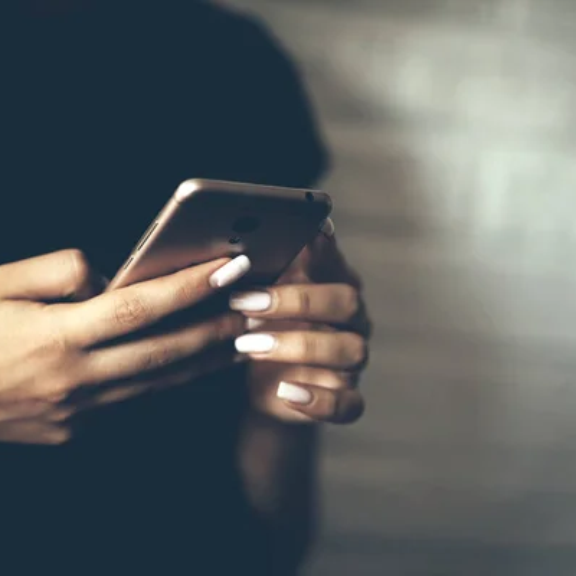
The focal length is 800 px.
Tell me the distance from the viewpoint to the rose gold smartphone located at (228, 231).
around 36.2 centimetres
